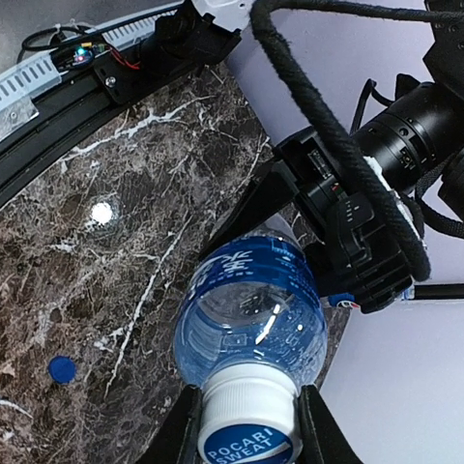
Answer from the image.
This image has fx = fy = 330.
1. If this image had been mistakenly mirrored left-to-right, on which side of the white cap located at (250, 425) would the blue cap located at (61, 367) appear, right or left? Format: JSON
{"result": "right"}
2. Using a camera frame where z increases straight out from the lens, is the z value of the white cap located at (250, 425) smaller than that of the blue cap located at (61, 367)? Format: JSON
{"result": "yes"}
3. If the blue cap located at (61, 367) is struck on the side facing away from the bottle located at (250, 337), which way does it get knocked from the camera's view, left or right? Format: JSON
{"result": "right"}
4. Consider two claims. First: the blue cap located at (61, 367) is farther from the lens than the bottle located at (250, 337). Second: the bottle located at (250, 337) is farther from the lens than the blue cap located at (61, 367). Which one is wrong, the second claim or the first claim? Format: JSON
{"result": "the second claim"}
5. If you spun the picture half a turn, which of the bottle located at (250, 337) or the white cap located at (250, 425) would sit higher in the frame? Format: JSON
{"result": "the white cap"}
